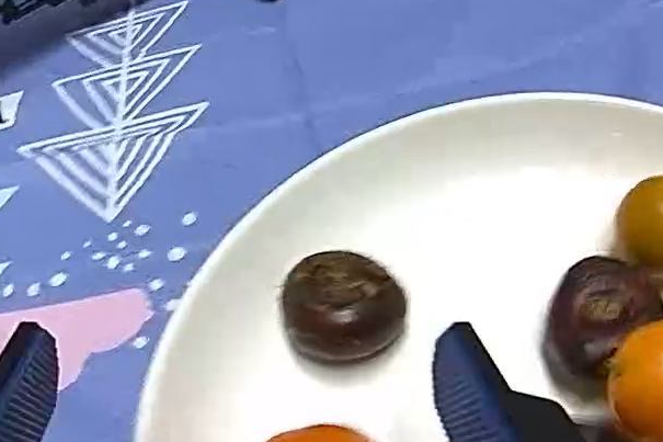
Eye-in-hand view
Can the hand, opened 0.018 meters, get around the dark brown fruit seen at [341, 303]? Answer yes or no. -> no
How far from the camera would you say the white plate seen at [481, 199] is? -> 24.4 centimeters
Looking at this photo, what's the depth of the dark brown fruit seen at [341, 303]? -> 20.5 centimeters
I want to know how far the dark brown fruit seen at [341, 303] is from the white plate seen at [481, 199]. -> 7.7 centimeters
